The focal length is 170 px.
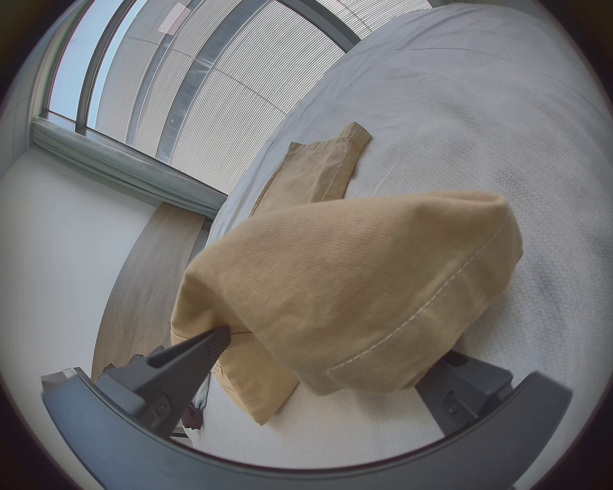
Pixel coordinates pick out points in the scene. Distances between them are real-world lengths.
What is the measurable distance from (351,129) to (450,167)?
0.113 meters

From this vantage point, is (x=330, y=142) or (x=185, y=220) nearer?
(x=330, y=142)

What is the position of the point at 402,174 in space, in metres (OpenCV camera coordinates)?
(0.077, -0.057, 0.113)

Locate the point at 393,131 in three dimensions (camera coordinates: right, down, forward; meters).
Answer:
(0.089, -0.115, 0.133)

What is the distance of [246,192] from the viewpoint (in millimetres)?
578

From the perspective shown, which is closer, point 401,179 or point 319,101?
point 401,179

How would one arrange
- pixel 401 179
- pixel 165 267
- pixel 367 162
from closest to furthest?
pixel 401 179
pixel 367 162
pixel 165 267

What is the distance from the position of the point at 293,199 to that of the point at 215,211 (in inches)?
50.08

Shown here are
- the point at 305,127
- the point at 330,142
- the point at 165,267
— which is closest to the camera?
the point at 330,142

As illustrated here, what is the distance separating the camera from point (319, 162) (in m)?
0.218

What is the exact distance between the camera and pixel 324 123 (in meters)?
0.277

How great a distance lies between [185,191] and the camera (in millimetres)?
1026

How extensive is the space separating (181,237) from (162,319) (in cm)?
60.7

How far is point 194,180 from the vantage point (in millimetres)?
1079

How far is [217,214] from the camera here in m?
1.221

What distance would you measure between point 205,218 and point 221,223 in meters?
0.630

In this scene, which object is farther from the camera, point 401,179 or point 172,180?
point 172,180

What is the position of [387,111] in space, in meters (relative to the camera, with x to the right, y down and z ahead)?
(0.098, -0.161, 0.151)

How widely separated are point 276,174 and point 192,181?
3.587 feet

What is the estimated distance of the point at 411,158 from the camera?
4.33 inches

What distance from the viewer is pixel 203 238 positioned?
120.8 cm

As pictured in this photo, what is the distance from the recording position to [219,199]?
120.7 centimetres

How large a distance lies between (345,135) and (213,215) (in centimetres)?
139.3
